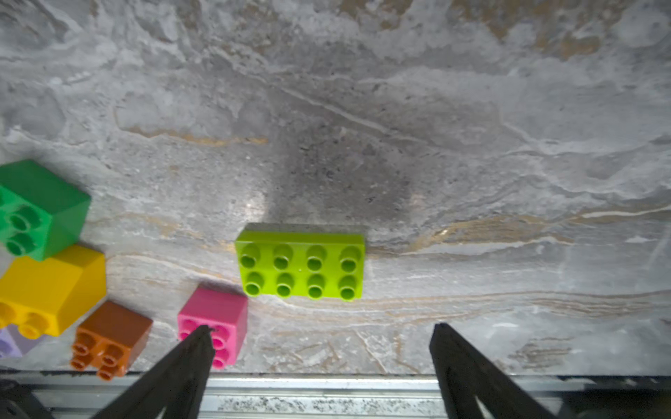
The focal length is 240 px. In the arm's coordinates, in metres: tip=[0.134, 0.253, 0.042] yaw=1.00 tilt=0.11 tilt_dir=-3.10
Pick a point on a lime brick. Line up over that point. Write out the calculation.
Lime brick: at (290, 264)
Spot straight below the gripper: (330, 289)
Error right in the image ~ -0.019 m
Error up in the image ~ 0.016 m
Image right, in the arm's axes = (cos(yaw), sin(yaw)) = (cos(1.00), sin(1.00)) = (0.540, 0.841)
Image up, in the arm's axes = (-sin(yaw), cos(yaw)) = (-0.841, 0.540)
Move = error right * image right + error up * image up = -0.019 * (0.540, 0.841) + 0.016 * (-0.841, 0.540) = (-0.024, -0.007) m
New position = tip + move = (0.134, 0.253) + (-0.024, -0.007) = (0.110, 0.246) m
Length of the move = sqrt((-0.024)**2 + (-0.007)**2) = 0.025 m
Already lined up (within 0.02 m)? 0.025 >= 0.02, so no
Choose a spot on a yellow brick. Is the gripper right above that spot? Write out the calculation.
Yellow brick: at (52, 290)
Spot straight below the gripper: (330, 289)
Error right in the image ~ -0.141 m
Error up in the image ~ 0.000 m
Image right, in the arm's axes = (cos(yaw), sin(yaw)) = (cos(1.00), sin(1.00)) = (0.540, 0.841)
Image up, in the arm's axes = (-sin(yaw), cos(yaw)) = (-0.841, 0.540)
Move = error right * image right + error up * image up = -0.141 * (0.540, 0.841) + 0.000 * (-0.841, 0.540) = (-0.076, -0.119) m
New position = tip + move = (0.134, 0.253) + (-0.076, -0.119) = (0.058, 0.134) m
Length of the move = sqrt((-0.076)**2 + (-0.119)**2) = 0.141 m
Lined up (within 0.02 m)? 0.141 >= 0.02, so no
